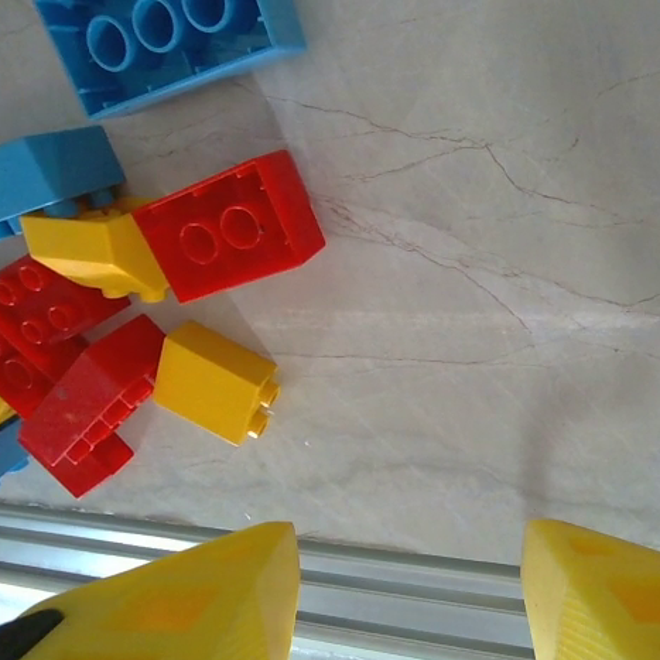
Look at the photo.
**If this image is rotated 90 degrees clockwise, would the blue lego at [130, 52] end up below or above the gripper?**
Above.

**Scanning the image from right to left, would you reach the yellow brick at [215, 382] before or after the gripper?**
After.

**If the gripper was sweeping rightward in the camera view to line up with the yellow brick at [215, 382] and stopped now, which describes its error, overshot or stopped short?**
Overshot.

**After a quarter turn clockwise of the image, which of the yellow brick at [215, 382] or the blue lego at [130, 52] lies closer to the left edge?**
The yellow brick.

**If a banner gradually covered the image from the bottom up, which of the yellow brick at [215, 382] or the blue lego at [130, 52] would be hidden first?**
The yellow brick.

